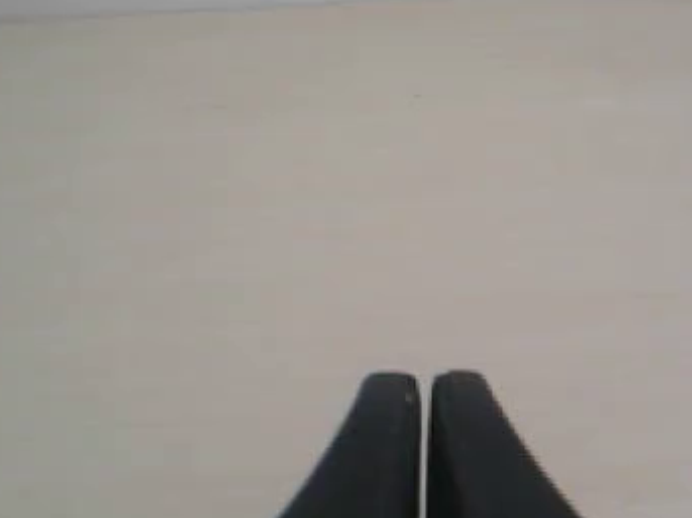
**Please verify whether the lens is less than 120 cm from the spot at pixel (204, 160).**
Yes.

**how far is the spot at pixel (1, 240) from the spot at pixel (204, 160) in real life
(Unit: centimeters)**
10.6 cm.

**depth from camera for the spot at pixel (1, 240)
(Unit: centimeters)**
47.0 cm.

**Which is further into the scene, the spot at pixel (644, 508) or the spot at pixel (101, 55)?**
The spot at pixel (101, 55).

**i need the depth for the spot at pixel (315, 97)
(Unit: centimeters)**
56.9 cm.

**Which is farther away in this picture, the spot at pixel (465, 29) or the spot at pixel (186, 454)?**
The spot at pixel (465, 29).

